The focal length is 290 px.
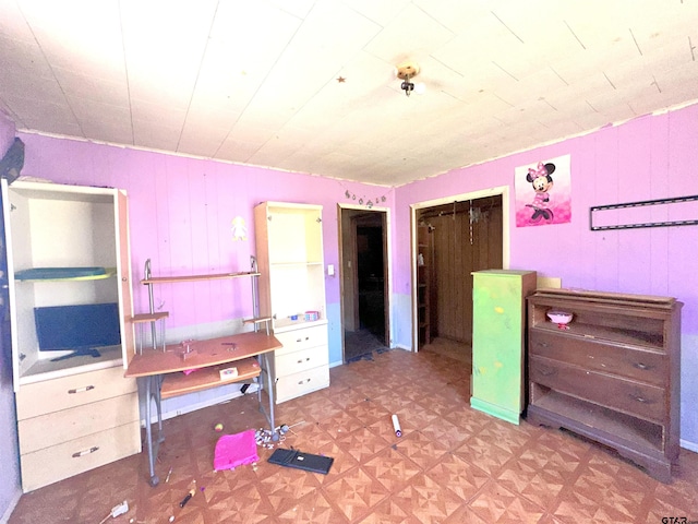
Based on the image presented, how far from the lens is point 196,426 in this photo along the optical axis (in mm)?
2518

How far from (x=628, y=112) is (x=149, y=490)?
4.20 m

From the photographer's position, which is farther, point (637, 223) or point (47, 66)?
point (637, 223)

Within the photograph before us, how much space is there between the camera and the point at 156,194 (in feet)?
8.50

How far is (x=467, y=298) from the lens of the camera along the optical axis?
4.39 m

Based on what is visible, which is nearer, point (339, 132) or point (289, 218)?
point (339, 132)

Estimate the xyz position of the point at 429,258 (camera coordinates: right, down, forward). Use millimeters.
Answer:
(1302, -62, 4641)

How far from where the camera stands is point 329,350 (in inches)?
148

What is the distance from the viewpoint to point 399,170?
3.47 metres

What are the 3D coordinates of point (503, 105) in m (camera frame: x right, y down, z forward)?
(1.05, -1.06, 1.94)

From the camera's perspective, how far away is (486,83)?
168 centimetres

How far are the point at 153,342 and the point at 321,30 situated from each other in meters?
2.60

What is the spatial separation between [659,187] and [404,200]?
2560 millimetres

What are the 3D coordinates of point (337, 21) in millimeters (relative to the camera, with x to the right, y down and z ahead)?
(-48, -1001, 1189)

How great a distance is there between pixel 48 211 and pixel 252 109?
1.74m

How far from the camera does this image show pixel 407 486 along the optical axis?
1.80m

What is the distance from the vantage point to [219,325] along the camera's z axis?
290 cm

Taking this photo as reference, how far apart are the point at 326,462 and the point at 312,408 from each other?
75cm

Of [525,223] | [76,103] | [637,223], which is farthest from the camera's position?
[525,223]

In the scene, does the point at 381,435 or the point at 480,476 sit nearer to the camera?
the point at 480,476

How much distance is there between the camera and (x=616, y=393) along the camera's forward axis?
2.02 m

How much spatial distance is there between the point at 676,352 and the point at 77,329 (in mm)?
4169

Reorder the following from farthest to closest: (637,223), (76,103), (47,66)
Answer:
(637,223)
(76,103)
(47,66)
